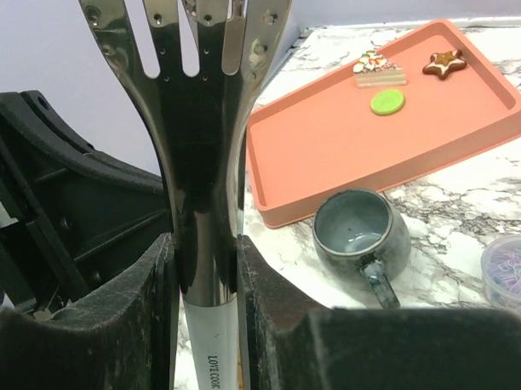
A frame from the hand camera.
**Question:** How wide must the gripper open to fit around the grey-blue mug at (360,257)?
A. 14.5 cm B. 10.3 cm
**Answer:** B

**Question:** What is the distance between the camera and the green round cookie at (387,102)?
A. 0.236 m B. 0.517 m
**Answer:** B

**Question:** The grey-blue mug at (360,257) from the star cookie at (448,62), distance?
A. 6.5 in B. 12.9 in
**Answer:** B

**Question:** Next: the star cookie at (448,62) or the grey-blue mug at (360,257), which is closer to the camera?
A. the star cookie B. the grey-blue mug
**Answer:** B

